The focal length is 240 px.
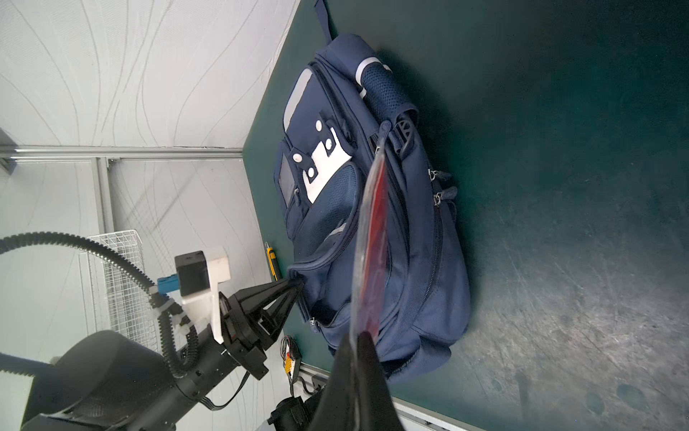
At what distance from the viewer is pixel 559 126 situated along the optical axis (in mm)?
207

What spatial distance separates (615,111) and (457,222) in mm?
155

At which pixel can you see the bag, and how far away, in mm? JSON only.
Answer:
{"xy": [330, 287], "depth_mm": 347}

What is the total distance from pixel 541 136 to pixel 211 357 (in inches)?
15.51

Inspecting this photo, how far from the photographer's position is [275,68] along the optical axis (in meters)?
0.628

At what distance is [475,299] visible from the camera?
0.282 m

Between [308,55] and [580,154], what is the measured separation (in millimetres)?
479

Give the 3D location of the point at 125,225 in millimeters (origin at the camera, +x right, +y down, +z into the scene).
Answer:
(-665, 46, 699)

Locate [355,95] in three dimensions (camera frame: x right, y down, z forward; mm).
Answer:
(1, -137, 314)

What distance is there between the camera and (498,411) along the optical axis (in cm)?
27.6

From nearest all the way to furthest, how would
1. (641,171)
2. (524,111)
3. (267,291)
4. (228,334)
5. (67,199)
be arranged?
(641,171) < (524,111) < (228,334) < (267,291) < (67,199)

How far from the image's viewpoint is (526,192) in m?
0.231

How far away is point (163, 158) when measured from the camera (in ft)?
2.619

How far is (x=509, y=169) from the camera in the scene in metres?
0.240

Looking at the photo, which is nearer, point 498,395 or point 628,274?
point 628,274

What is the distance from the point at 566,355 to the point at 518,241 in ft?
0.336

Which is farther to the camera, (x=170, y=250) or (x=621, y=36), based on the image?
(x=170, y=250)

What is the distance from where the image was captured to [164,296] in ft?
0.789
